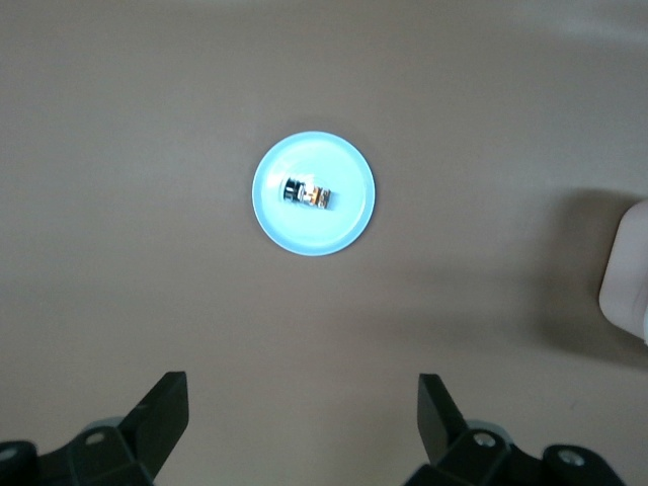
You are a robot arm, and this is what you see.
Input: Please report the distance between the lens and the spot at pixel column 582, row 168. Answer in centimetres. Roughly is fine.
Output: Depth: 59 cm.
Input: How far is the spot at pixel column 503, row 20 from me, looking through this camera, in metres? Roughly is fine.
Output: Approximately 0.58 m.
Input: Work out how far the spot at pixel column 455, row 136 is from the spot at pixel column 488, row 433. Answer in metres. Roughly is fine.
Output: My estimate is 0.56 m.
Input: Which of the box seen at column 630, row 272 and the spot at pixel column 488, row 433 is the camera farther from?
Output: The box seen at column 630, row 272 is deeper.
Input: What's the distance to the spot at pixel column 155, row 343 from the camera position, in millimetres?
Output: Around 649 mm.
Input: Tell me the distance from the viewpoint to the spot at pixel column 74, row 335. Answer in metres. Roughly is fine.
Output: 0.66 m.
